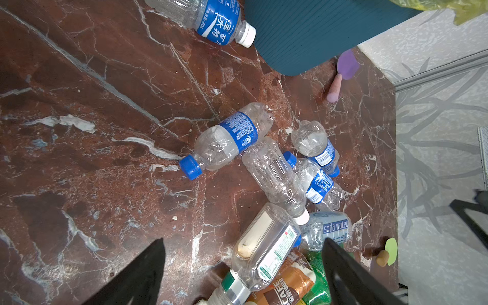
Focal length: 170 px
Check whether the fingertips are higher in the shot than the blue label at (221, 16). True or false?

False.

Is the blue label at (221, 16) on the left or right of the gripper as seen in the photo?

left

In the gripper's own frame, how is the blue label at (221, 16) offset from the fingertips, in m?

left by 0.027 / up by 0.139 / forward by 0.235

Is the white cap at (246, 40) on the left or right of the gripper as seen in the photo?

right

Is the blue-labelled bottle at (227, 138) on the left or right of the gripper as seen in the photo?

left

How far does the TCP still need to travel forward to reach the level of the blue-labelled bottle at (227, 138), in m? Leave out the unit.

0.156

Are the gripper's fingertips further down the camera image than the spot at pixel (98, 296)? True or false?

False.

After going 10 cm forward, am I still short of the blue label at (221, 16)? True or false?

True.

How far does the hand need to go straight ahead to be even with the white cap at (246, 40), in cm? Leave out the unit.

27.1

